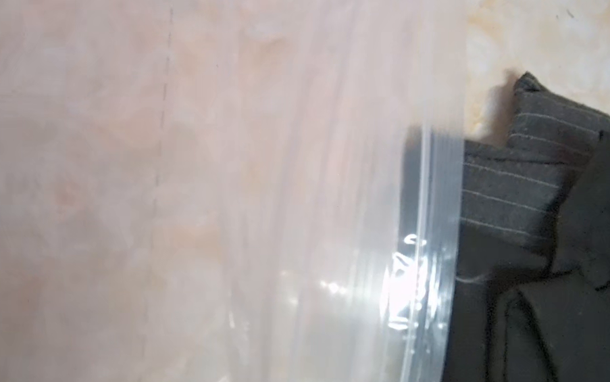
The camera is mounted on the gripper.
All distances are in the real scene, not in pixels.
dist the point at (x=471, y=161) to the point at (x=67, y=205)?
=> 17.7 centimeters.
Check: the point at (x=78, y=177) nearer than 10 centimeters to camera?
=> No.
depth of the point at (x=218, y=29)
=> 21.1 centimeters.
